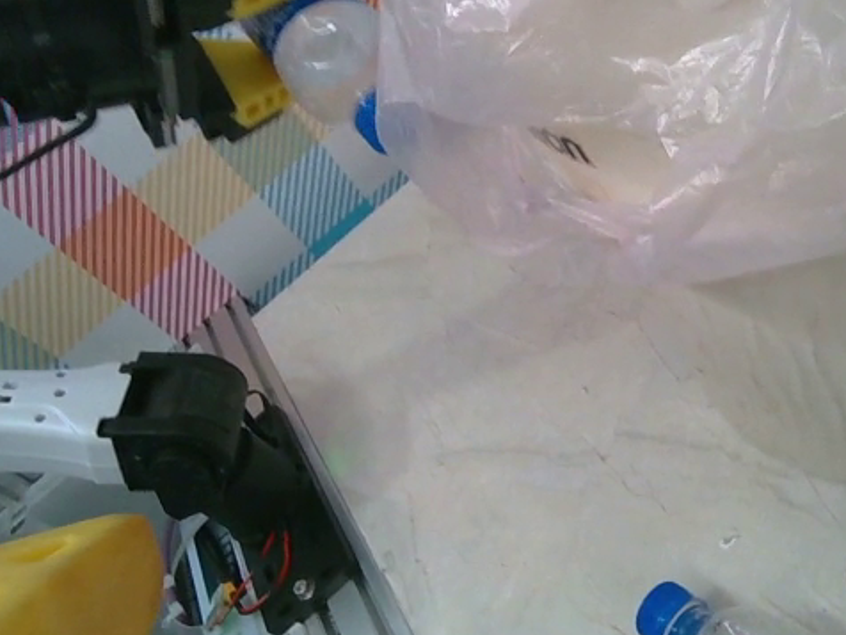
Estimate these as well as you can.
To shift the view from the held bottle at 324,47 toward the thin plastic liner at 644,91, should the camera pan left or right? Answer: right
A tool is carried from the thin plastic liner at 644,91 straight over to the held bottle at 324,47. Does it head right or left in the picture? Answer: left
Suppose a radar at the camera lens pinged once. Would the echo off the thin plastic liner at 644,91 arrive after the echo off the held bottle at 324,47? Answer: no
